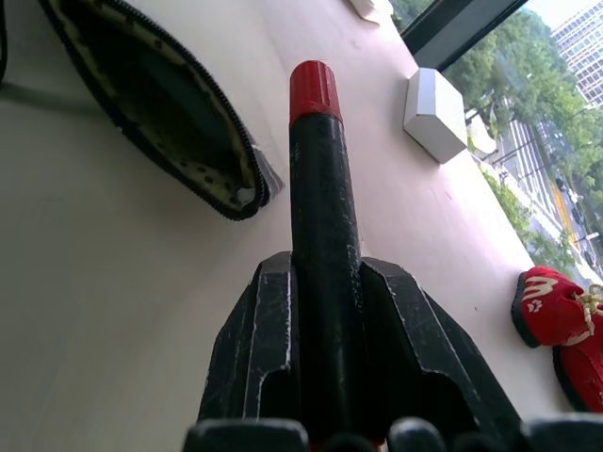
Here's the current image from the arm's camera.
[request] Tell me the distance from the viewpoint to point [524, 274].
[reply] Roughly 49.4 cm from the viewpoint.
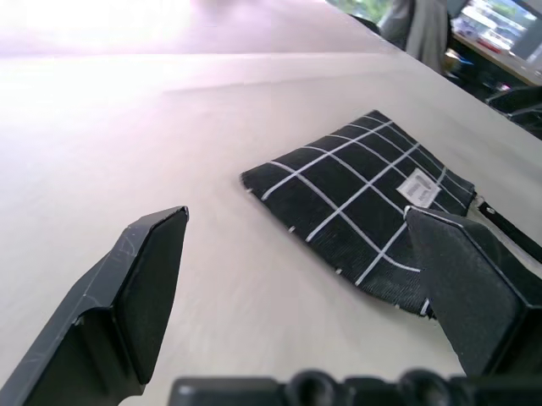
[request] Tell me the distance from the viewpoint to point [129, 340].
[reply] Roughly 6.4 cm from the viewpoint.
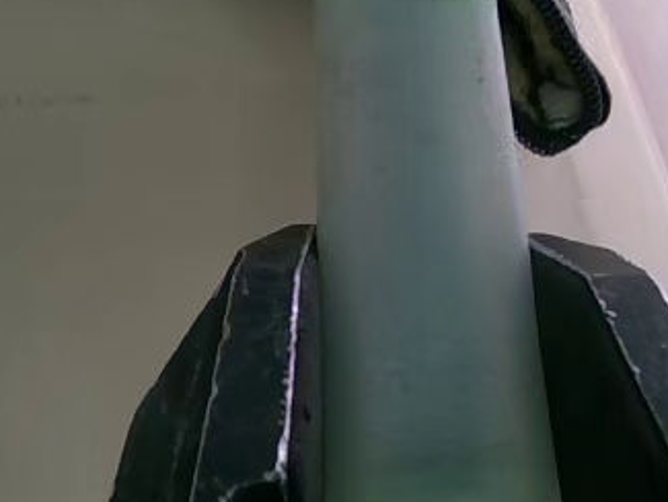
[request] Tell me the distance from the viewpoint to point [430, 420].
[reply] Roughly 8.2 cm from the viewpoint.
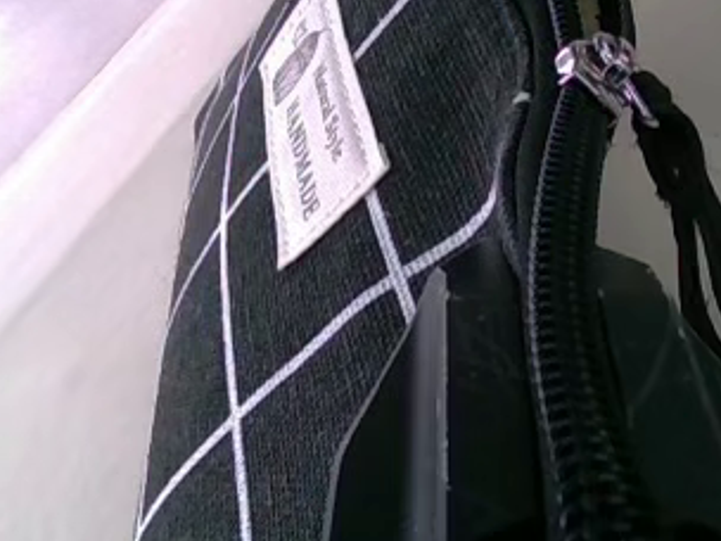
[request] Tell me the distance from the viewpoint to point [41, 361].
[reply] Roughly 23.0 cm from the viewpoint.
